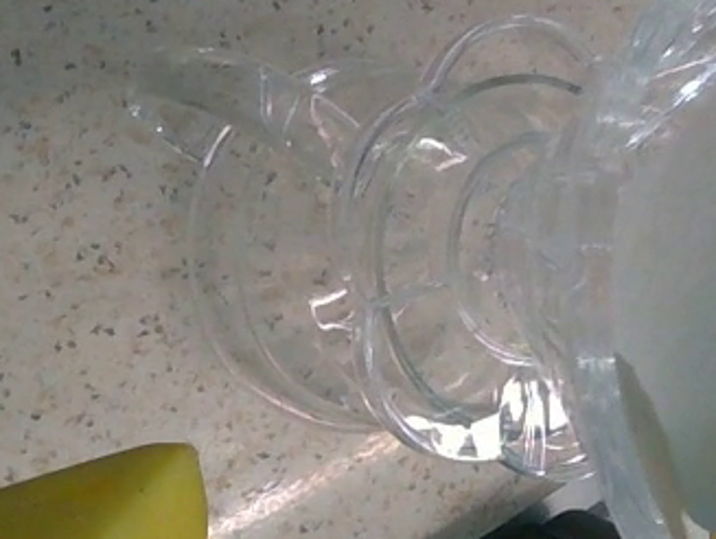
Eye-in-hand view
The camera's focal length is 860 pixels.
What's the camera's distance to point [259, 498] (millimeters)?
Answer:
Around 259 millimeters.
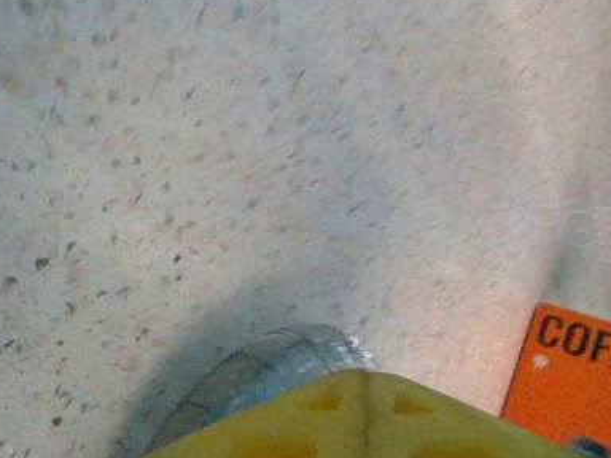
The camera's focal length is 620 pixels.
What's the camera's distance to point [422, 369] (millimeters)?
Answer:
Around 301 millimeters.
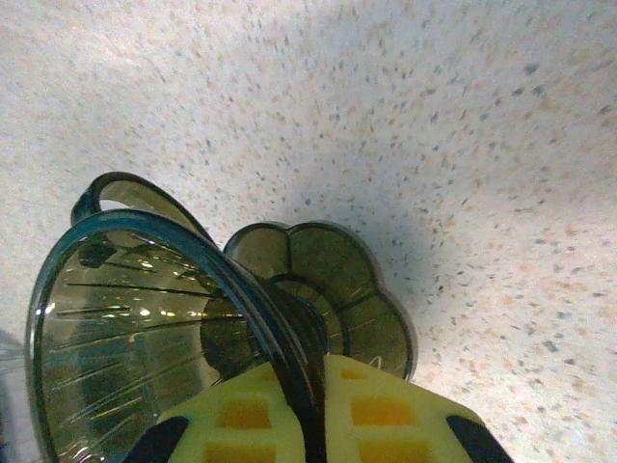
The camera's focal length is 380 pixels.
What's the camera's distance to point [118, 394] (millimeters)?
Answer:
Around 132 millimeters.
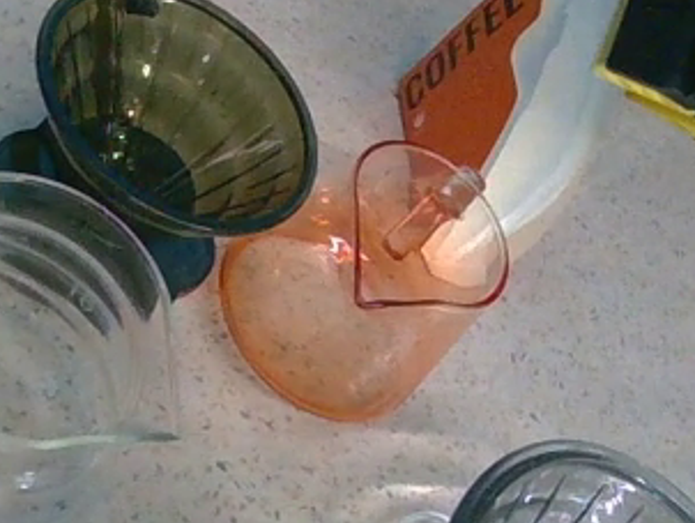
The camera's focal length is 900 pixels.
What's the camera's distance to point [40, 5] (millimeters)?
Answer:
Around 403 millimeters.
